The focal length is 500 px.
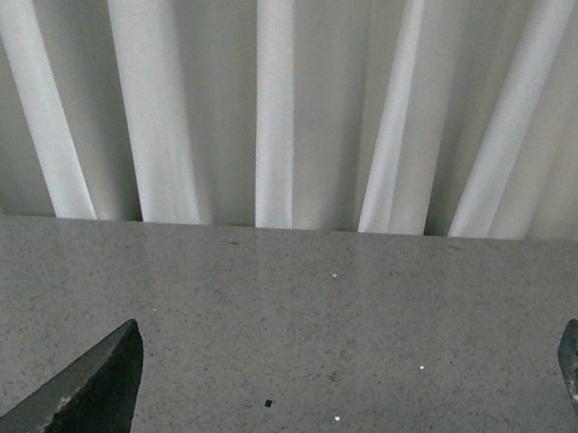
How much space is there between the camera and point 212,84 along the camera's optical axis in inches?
23.35

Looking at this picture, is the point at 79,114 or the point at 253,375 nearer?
the point at 253,375

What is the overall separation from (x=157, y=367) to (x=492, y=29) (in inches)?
19.15

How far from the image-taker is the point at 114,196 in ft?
2.224

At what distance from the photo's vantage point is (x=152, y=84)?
0.560m

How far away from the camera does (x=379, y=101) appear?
585mm

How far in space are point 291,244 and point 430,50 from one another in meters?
0.278

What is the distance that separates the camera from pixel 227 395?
0.425 meters

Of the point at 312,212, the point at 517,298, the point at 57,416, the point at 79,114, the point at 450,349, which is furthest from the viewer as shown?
the point at 312,212

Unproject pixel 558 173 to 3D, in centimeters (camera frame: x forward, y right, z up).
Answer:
(61.5, 33.6, 5.3)

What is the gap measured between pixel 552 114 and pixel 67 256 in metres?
0.588

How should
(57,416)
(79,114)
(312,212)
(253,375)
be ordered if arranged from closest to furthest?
(57,416) → (253,375) → (79,114) → (312,212)

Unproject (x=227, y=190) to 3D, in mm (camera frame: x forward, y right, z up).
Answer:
(677, -82, 35)

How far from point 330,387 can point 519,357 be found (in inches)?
7.32

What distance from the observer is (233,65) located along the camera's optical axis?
58.6cm

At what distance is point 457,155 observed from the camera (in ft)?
2.029

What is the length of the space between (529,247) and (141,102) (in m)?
0.509

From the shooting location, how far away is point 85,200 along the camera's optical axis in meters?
0.660

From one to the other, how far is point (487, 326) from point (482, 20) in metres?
0.321

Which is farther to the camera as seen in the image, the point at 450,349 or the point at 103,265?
the point at 103,265

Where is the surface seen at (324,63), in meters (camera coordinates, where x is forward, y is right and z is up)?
(0.551, 0.039, 0.167)

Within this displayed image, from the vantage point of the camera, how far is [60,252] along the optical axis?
617mm

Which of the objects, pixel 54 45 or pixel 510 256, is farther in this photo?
pixel 510 256
